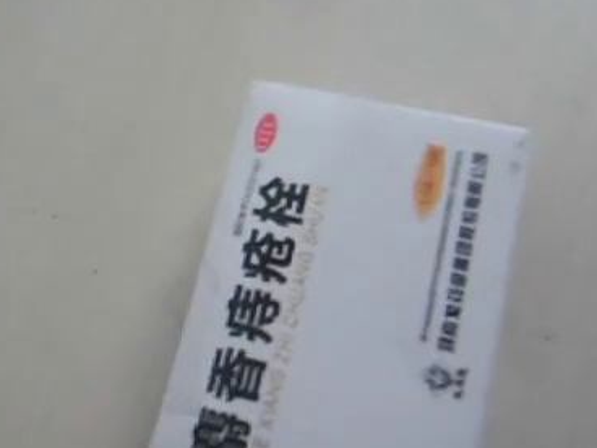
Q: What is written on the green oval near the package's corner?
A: The oval near the corner is red, not green, and its writing is too blurry to make out clearly.
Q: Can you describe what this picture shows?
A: A white package with black Chinese characters lies at an angle on a plain, pale surface.
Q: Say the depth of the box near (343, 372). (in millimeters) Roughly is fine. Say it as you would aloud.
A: One hundred thirty-six millimetres.
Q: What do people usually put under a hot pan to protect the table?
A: A trivet or heatproof mat.
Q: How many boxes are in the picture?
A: Just one.
